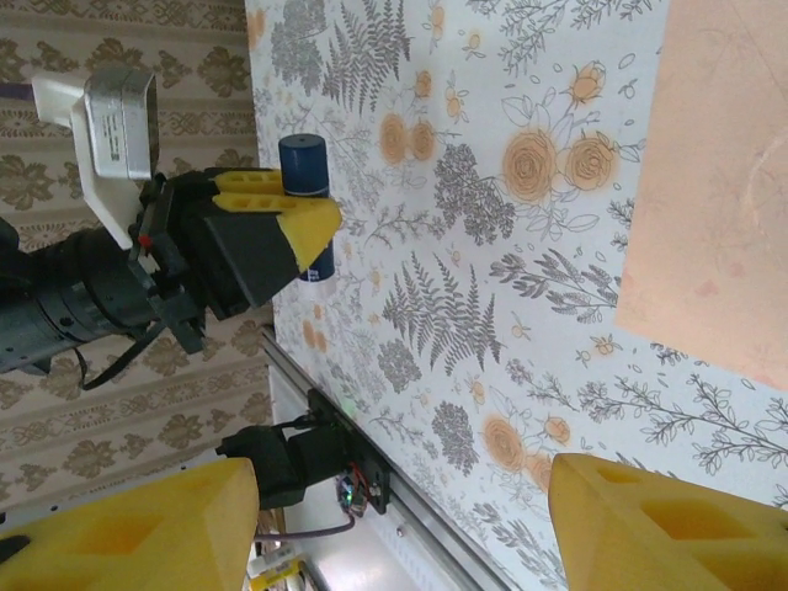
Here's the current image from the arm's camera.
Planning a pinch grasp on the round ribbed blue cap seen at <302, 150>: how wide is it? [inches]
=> That'd be about 0.9 in.
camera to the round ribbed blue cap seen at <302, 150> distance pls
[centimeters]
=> It's about 24.5 cm away.
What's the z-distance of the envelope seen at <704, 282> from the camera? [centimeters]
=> Maybe 20.8 cm.
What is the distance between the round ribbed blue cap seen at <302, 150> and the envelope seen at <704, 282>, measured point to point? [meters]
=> Close to 0.199 m.
